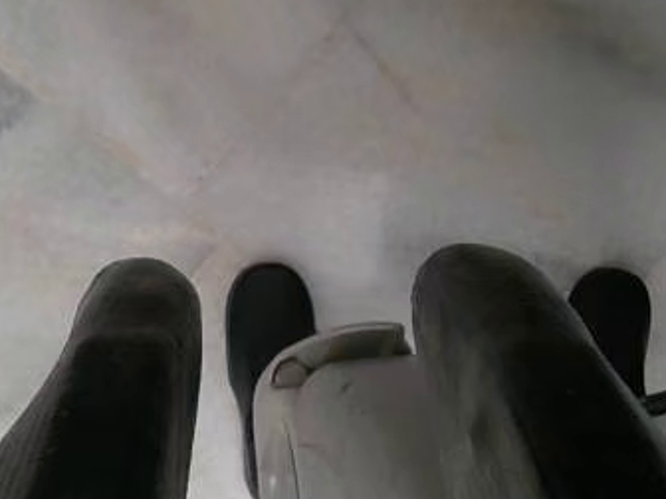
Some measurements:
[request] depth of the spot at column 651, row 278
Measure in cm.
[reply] 67.3 centimetres
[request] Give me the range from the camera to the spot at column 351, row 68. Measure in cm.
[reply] 63.0 centimetres
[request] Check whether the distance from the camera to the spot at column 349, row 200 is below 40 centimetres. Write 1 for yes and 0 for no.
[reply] 0
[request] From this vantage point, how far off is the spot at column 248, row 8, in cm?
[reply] 61.6 centimetres
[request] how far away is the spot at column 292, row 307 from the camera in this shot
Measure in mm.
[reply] 618 millimetres
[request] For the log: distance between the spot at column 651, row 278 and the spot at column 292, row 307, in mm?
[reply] 292 millimetres
